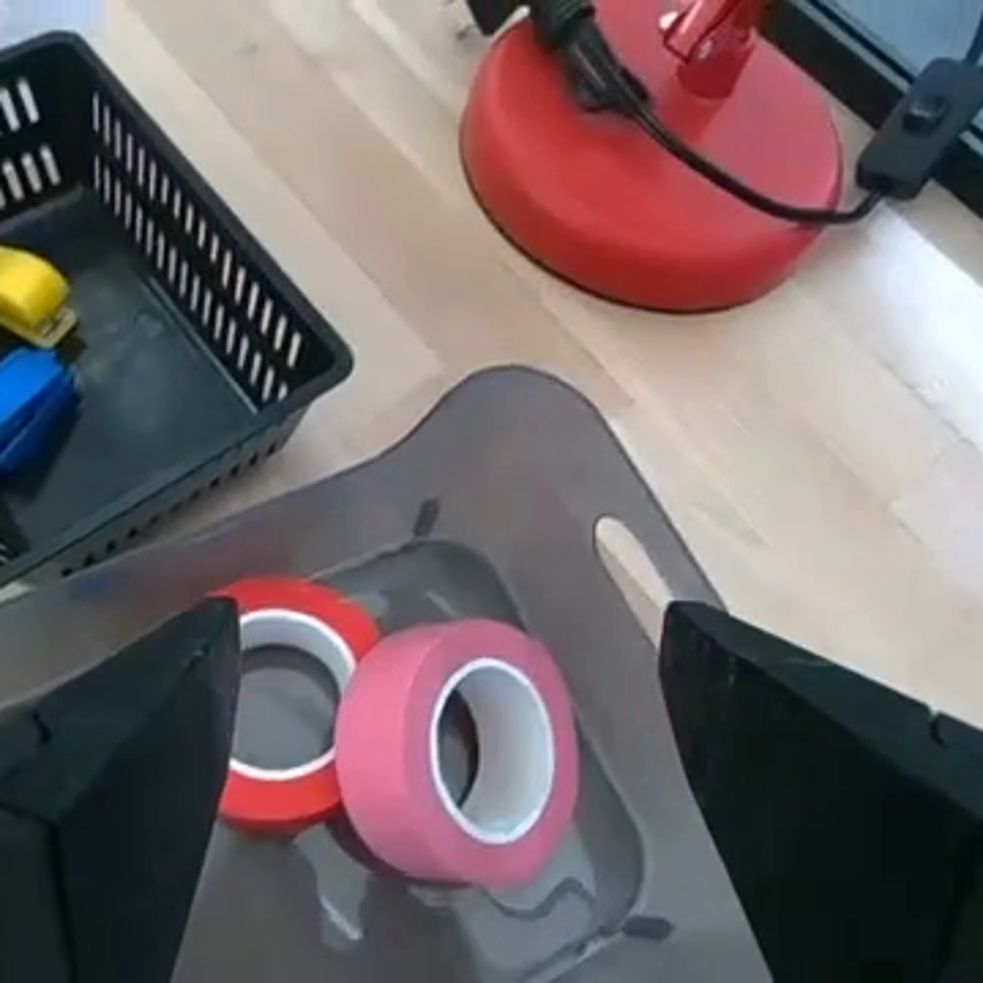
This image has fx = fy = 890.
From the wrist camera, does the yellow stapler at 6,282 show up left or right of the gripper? left
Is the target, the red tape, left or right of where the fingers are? left
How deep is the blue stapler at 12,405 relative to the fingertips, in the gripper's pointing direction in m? 0.151 meters
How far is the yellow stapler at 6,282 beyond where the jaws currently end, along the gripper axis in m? 0.181 meters
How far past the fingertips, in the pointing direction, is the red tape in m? 0.108 meters
